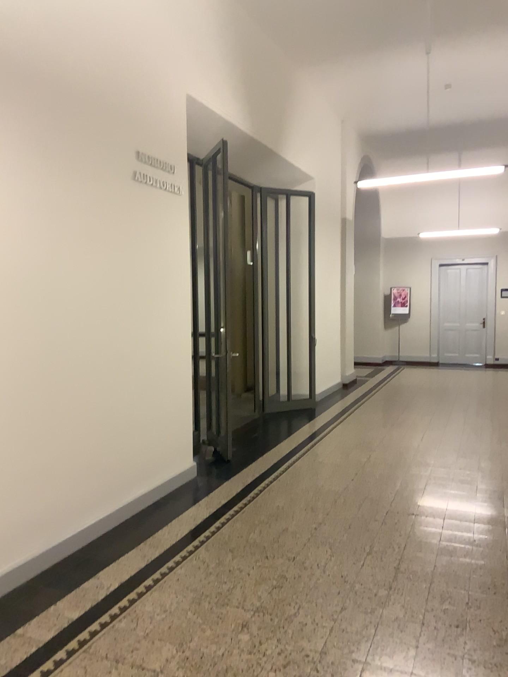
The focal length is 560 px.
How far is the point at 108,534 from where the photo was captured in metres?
3.91

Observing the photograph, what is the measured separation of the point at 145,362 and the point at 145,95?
207cm

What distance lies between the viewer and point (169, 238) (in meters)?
4.66

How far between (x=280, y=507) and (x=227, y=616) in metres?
1.49

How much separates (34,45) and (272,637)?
3.44 m

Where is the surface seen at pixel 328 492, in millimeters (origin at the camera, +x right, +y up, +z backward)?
(615, -1317, -4609)

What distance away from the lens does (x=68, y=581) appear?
10.6ft

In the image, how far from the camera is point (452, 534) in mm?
3805

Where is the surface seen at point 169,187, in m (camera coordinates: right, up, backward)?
(-0.69, 1.19, -4.66)

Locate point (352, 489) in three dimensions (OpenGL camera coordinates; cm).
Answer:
(82, -131, -466)

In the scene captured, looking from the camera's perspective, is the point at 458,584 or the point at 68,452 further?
the point at 68,452

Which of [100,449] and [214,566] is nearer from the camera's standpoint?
[214,566]

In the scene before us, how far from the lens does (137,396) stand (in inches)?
170

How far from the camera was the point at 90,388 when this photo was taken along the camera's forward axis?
3.78 meters

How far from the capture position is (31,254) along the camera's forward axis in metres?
3.24

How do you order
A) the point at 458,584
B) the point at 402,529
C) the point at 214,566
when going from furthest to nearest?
the point at 402,529 → the point at 214,566 → the point at 458,584

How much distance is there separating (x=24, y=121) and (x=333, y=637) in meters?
3.17

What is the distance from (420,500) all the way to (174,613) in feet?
7.57

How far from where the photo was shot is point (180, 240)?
15.8 ft

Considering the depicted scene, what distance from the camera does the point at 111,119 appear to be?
3.94 m

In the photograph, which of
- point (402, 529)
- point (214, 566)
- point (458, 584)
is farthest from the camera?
point (402, 529)

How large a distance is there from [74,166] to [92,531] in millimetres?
2426
